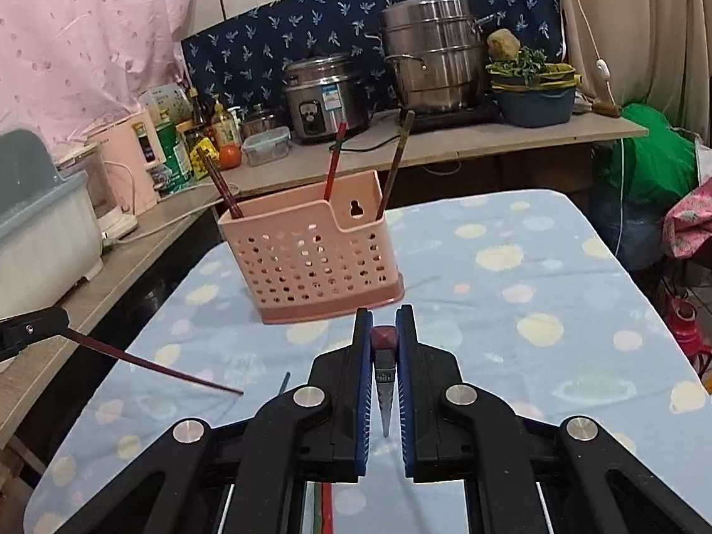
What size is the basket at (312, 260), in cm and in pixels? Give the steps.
True size: about 16.0 cm
Edge pixels: (295, 188), (327, 317)
Size in the image = sqrt((327 - 295)^2 + (317 - 188)^2) = 133 px
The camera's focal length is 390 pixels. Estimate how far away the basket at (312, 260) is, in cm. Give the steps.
Depth = focal length * true size / size in the image = 390 * 16.0 / 133 = 46.9 cm
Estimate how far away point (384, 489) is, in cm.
24.4
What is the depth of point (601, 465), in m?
0.049
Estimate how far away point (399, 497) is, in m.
0.235
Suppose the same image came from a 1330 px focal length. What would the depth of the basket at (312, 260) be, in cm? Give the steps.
Depth = focal length * true size / size in the image = 1330 * 16.0 / 133 = 160.0 cm
